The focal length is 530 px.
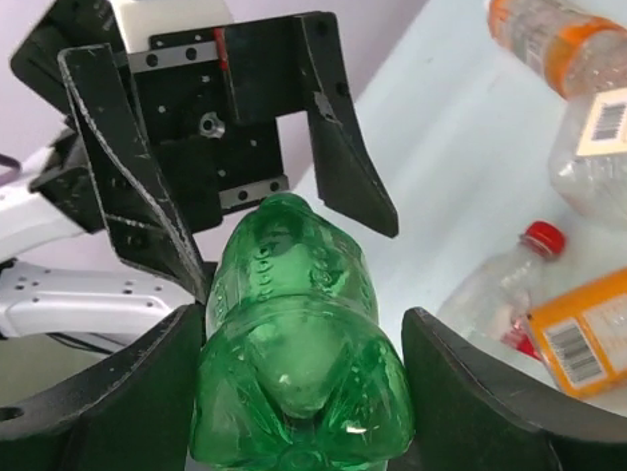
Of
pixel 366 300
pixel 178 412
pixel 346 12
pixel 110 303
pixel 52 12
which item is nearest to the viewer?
pixel 178 412

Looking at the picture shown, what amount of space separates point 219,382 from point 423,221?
450 mm

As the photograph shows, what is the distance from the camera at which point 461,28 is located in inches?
26.22

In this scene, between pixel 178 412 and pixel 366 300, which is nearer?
pixel 178 412

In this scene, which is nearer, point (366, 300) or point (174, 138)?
point (366, 300)

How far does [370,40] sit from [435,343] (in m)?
0.769

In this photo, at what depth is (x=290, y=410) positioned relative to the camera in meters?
0.121

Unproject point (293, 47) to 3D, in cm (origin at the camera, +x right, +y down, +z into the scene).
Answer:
(-1.1, -10.0, 28.2)

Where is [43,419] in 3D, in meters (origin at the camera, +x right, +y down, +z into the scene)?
(-0.037, 0.025, 0.070)

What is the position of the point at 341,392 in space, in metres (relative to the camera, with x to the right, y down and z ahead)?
(0.007, 0.037, 0.123)

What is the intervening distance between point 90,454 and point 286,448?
0.062 metres

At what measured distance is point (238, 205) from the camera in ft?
0.979

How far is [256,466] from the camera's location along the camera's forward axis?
0.406 ft

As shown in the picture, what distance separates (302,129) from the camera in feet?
2.657

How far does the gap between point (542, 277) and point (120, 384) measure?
0.389 metres

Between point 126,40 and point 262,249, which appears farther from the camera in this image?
point 126,40

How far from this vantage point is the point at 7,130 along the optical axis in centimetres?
66.5

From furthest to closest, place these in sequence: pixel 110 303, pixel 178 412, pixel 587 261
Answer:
pixel 110 303, pixel 587 261, pixel 178 412

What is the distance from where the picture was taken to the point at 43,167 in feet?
1.241

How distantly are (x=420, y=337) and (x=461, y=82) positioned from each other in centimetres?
55.2

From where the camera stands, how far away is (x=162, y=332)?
0.388 feet

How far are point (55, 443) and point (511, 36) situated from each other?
1.767 ft

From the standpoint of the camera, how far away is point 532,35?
467 millimetres
